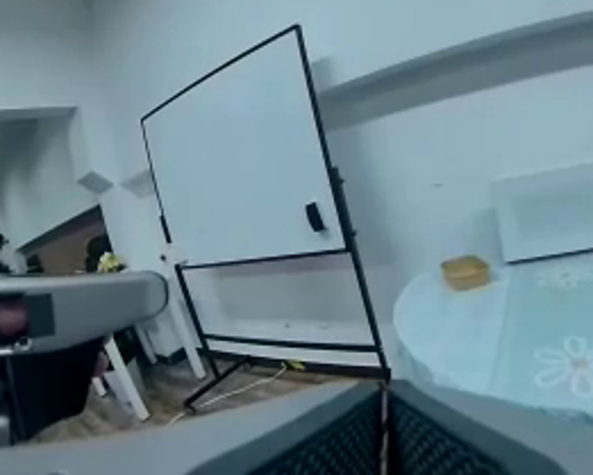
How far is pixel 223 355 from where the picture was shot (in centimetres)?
260.0

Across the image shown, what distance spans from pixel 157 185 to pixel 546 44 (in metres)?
2.022

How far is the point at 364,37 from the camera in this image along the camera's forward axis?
46.55 inches

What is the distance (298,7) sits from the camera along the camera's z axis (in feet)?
4.363

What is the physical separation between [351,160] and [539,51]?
0.909 meters

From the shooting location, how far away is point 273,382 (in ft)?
6.838

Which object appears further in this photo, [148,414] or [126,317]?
[148,414]

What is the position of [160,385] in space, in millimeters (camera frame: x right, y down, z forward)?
(-1041, 1075, 2502)

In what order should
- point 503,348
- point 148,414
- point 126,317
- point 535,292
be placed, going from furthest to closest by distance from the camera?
point 148,414
point 535,292
point 503,348
point 126,317

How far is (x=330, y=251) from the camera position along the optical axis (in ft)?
4.428

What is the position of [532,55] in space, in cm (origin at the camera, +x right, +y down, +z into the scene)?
(81.4, -66.9, 93.9)

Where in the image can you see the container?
(464, 269)

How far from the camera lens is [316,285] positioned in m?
1.823

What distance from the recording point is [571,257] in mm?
724

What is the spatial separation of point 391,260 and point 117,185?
2206 mm

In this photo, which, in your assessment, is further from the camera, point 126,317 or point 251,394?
point 251,394

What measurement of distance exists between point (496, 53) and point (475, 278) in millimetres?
876

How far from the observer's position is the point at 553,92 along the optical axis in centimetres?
92.8
